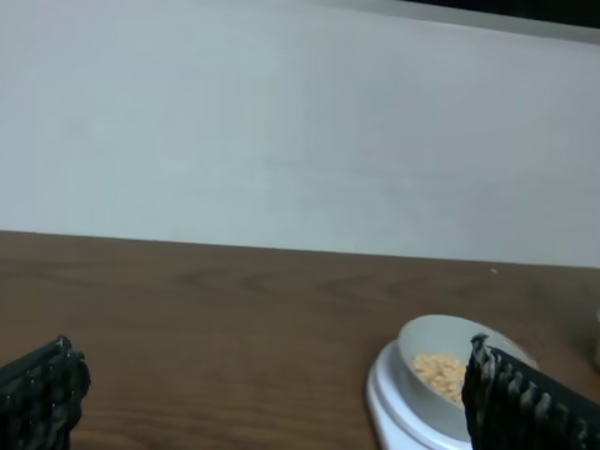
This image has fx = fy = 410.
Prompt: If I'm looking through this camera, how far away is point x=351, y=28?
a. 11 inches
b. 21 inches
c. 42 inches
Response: b

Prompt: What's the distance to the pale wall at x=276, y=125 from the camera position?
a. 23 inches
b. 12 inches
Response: a

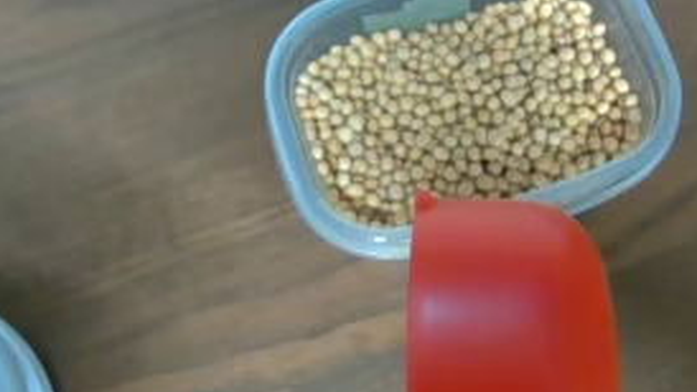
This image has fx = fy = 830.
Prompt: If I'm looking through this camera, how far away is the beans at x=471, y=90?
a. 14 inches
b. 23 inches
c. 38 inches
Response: a

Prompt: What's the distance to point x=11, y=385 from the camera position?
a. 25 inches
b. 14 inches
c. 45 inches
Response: b

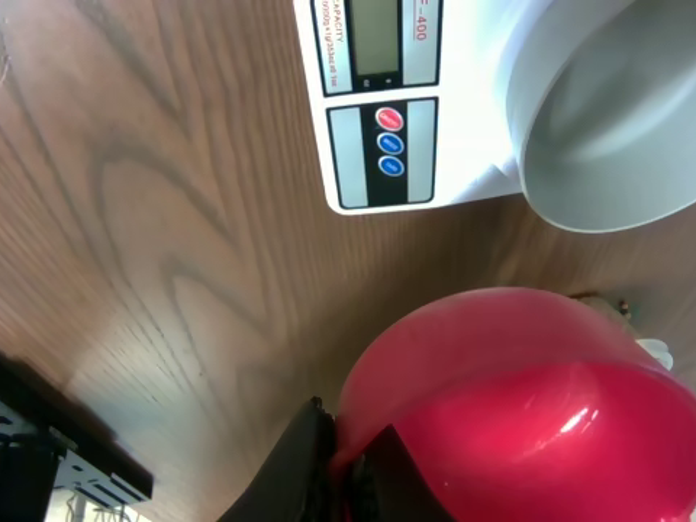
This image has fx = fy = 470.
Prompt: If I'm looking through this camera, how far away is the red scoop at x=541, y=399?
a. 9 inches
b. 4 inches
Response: b

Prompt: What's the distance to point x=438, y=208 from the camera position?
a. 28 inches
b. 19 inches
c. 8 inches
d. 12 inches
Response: d

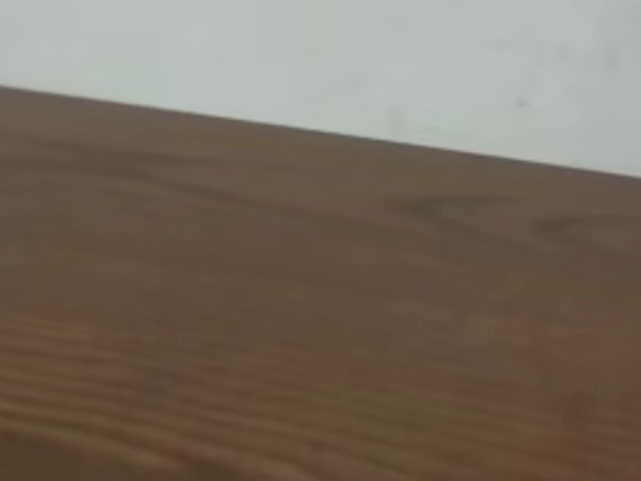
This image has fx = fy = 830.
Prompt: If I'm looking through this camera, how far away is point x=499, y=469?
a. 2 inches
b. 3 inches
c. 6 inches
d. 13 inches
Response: d

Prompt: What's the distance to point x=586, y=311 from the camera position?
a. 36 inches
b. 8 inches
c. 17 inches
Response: c

